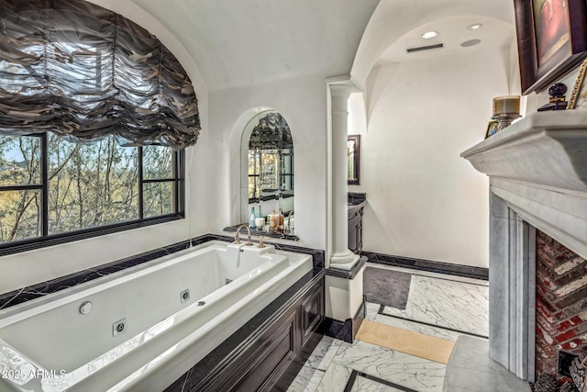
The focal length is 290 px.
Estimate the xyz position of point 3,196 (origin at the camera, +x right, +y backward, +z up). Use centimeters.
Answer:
(-180, -180, 0)

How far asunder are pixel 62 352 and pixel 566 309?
2.82 metres

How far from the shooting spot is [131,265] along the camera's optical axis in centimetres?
233

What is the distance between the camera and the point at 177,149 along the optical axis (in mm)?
2666

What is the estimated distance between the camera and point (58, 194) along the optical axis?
6.73 feet

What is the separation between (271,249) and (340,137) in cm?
117

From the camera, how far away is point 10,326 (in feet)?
4.91

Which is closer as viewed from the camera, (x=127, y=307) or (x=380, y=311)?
(x=127, y=307)

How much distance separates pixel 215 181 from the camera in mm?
3119

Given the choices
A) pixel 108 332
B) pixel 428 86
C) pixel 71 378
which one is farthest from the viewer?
pixel 428 86

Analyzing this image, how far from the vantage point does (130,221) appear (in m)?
2.47

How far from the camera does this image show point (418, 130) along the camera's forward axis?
400 cm

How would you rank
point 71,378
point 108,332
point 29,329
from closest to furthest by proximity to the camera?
point 71,378 → point 29,329 → point 108,332

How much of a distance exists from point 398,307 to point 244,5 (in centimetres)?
312

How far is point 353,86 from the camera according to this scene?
2459mm

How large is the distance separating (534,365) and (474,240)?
2.20 metres

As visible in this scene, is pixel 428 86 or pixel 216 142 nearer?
pixel 216 142

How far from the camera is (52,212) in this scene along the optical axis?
6.63ft

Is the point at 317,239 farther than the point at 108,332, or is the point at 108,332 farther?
the point at 317,239

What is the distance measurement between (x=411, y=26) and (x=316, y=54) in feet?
2.66

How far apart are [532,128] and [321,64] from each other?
198 cm

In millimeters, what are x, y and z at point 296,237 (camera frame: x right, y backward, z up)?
(30, -2680, -381)

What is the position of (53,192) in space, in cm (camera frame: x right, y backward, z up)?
(-167, -203, 3)
